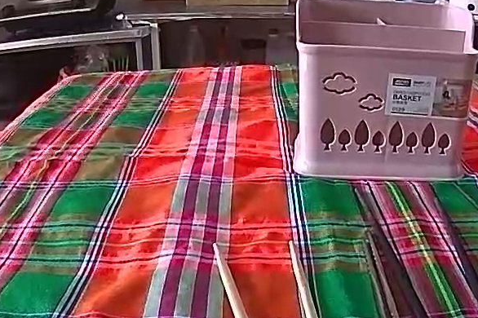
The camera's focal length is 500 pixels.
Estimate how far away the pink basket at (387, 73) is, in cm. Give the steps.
Actual span: about 13.9 cm
Opposite edges: (299, 86), (471, 92)
Span in the image = sqrt((471 - 299)^2 + (92 - 86)^2) = 172 px
Depth = focal length * actual span / span in the image = 500 * 13.9 / 172 = 40.4 cm
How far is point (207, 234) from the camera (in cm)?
32.8
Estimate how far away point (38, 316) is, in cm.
24.5
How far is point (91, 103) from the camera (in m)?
0.586
